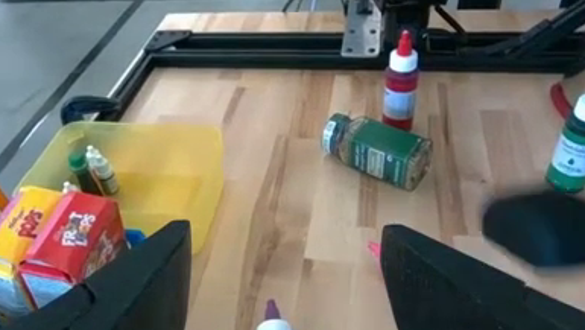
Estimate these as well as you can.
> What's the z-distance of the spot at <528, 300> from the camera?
0.074 meters
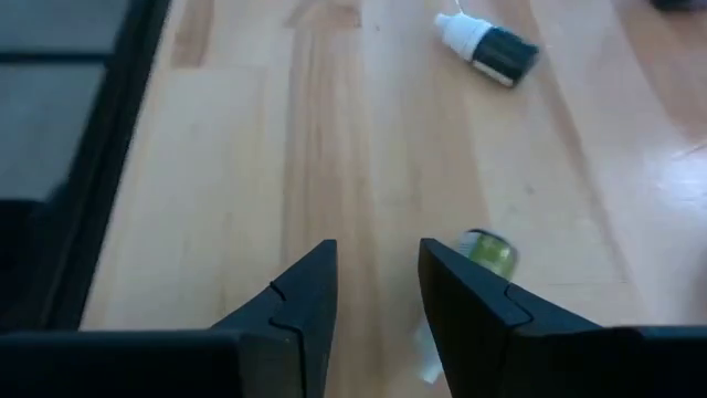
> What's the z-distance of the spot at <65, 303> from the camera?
0.118 meters
